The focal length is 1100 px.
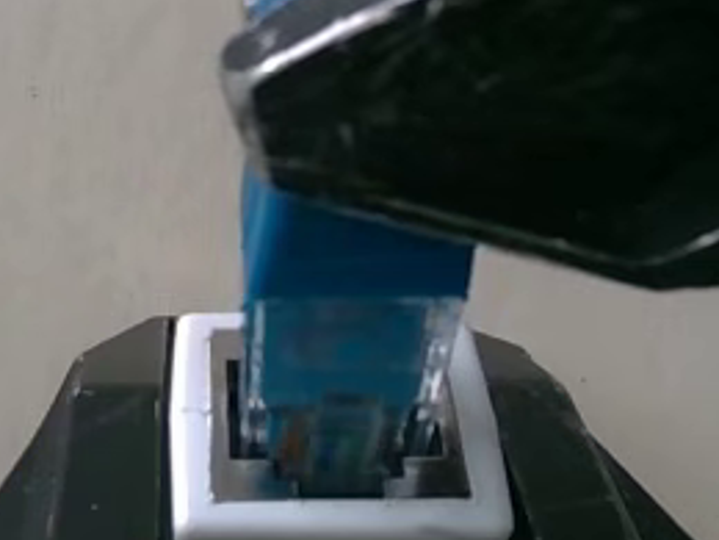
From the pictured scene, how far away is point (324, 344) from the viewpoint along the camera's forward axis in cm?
6.3

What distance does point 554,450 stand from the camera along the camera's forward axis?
0.249ft

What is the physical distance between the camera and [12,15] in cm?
12.6

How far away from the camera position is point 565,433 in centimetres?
7.8

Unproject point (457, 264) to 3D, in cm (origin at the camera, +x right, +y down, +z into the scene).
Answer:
(0.5, 0.0, 6.2)

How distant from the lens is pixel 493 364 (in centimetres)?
8.6

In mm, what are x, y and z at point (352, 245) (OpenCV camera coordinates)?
(-1, -1, 60)

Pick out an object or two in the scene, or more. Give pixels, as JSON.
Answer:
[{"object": "blue cable", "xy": [355, 236]}]

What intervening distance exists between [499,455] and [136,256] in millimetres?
58

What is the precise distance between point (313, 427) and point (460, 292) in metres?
0.013

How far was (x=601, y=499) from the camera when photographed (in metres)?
0.072

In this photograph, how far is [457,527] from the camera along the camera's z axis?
0.068 m

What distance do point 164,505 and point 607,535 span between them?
27mm

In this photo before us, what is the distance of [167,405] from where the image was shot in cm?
7.6
